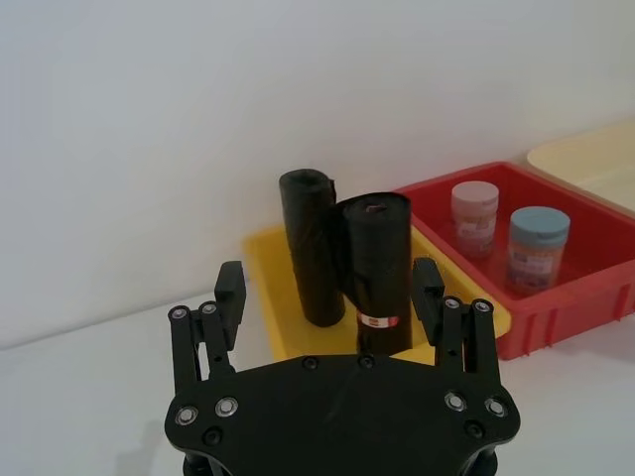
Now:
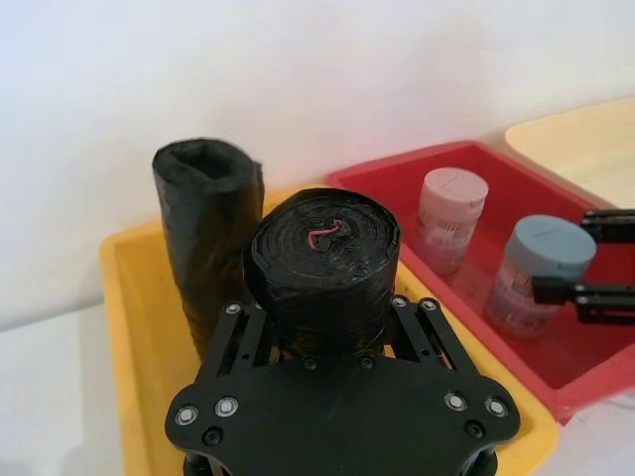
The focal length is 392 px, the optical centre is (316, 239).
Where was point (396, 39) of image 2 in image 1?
[424, 97]
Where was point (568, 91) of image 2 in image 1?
[591, 113]
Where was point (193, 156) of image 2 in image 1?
[298, 177]
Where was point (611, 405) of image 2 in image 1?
[595, 337]
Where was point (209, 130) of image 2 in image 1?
[304, 168]
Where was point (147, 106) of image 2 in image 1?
[269, 157]
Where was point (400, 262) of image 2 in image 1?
[428, 241]
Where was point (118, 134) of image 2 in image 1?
[254, 174]
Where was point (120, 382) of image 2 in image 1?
[263, 296]
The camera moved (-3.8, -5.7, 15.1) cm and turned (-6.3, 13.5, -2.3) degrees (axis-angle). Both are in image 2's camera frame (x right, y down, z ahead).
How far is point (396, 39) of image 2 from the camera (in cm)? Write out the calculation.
Same point in image 1: (424, 97)
Lens distortion: small
Corrected for the turn = (424, 97) rotated by (6.3, -13.5, 2.3) degrees = (338, 55)
Disparity in x = 338 - 396 = -58 px
Pixels from centre = 338 - 316 = 22 px
Depth = (focal length · move right - pixels from centre · move ahead) / disparity = (392 · (-3.8) - 22 · 15.1) / (-58) = (-1489.6 - 332.2) / (-58) = -1821.8 / (-58) = 31.4 cm
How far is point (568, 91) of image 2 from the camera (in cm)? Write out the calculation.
Same point in image 1: (591, 113)
Lens distortion: small
Corrected for the turn = (591, 113) rotated by (6.3, -13.5, 2.3) degrees = (483, 91)
Disparity in x = 483 - 568 = -85 px
Pixels from centre = 483 - 316 = 167 px
Depth = (focal length · move right - pixels from centre · move ahead) / disparity = (392 · (-3.8) - 167 · 15.1) / (-85) = (-1489.6 - 2521.7) / (-85) = -4011.3 / (-85) = 47.2 cm
